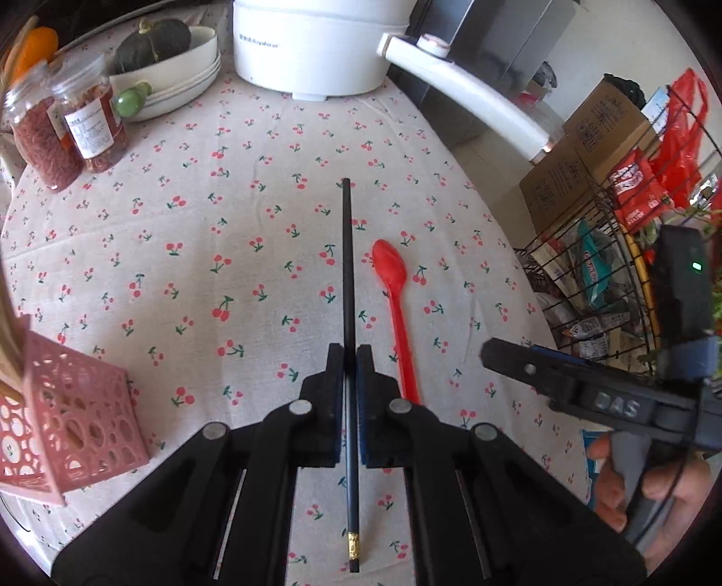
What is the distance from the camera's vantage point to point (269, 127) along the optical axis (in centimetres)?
25.0

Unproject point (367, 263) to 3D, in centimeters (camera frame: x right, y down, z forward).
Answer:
(1.4, -1.5, 21.3)

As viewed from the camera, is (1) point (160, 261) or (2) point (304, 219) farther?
(2) point (304, 219)

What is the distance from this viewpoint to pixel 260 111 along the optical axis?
25.8cm

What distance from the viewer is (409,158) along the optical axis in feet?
0.909

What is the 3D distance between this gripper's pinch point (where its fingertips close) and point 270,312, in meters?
0.074

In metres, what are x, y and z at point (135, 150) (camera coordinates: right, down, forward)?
(-0.223, -0.139, 0.200)

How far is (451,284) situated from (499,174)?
90.6cm

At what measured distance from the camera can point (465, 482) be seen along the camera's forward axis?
0.190ft

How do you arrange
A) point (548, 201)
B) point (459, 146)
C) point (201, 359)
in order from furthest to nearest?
point (459, 146)
point (548, 201)
point (201, 359)

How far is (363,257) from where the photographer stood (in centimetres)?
21.4

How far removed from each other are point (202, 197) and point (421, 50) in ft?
0.853

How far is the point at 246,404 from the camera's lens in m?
0.153

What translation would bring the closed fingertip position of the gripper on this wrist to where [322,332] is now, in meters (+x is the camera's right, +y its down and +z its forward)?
(-0.017, -0.002, 0.053)

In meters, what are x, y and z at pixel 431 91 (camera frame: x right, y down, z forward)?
(0.151, -0.350, 0.401)

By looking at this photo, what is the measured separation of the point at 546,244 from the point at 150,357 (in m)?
0.501

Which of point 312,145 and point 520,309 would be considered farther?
point 312,145

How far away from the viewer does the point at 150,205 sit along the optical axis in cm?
18.6

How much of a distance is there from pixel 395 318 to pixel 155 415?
182 mm

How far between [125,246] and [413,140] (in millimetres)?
318

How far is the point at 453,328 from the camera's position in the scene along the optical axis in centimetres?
20.7

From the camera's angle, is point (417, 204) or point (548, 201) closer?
point (417, 204)

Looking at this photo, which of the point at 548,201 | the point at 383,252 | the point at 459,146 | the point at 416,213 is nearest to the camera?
the point at 383,252

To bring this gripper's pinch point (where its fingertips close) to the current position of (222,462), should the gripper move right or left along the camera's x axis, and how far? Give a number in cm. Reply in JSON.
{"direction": "left", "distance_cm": 3.4}

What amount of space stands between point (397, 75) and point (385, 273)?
1.374 feet

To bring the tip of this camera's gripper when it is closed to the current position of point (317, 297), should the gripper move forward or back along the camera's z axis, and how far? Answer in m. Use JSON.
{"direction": "forward", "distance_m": 0.062}

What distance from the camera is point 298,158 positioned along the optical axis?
24.0 cm
